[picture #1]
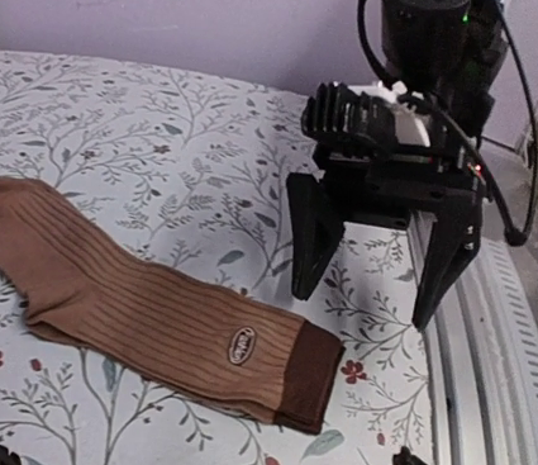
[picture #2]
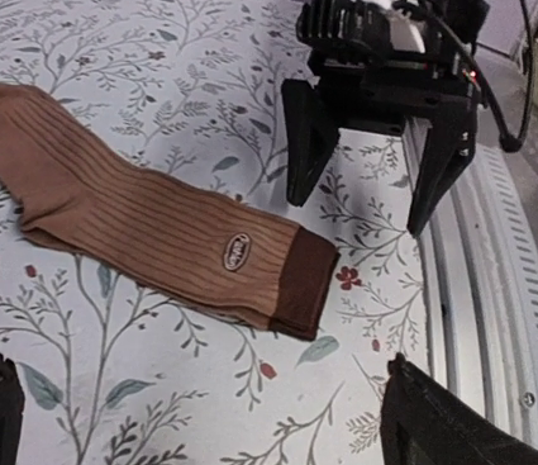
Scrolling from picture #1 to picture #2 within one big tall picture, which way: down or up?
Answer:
down
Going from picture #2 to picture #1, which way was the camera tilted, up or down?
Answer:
up
